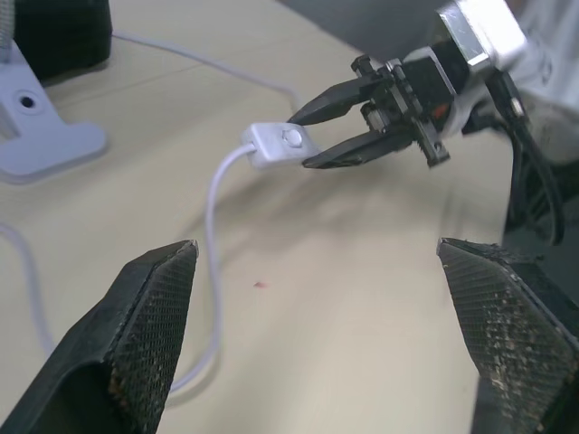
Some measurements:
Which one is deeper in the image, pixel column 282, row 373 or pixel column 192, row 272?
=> pixel column 282, row 373
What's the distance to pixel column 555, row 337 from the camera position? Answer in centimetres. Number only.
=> 6.0
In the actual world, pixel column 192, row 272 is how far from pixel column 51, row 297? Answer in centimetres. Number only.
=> 13.9
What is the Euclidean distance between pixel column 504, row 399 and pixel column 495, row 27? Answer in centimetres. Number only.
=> 21.0
